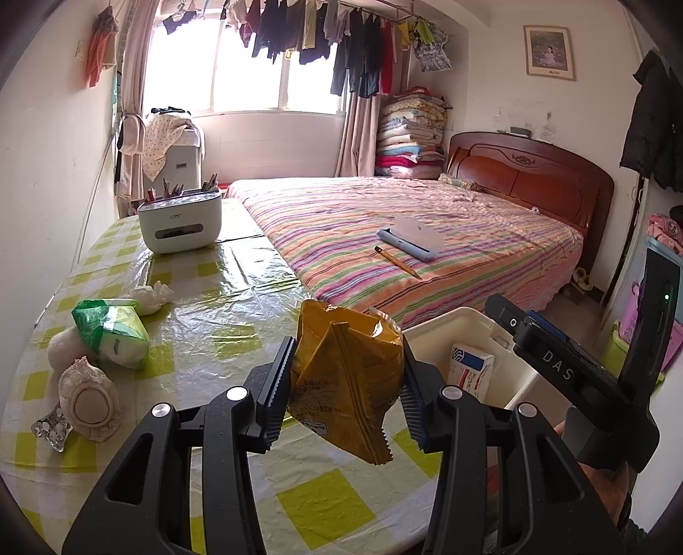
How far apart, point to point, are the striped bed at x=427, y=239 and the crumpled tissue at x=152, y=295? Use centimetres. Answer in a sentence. They're about 54.3 cm apart.
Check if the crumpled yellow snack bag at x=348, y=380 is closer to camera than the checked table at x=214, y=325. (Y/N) Y
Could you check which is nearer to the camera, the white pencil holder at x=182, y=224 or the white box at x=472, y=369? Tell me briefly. The white box.
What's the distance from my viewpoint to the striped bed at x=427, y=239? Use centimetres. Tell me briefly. Roughly 55.9 cm from the viewpoint.
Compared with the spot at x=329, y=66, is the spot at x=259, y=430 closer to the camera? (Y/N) Y
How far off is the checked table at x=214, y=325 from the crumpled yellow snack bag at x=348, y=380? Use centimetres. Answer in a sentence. That's roughly 29.4 cm.
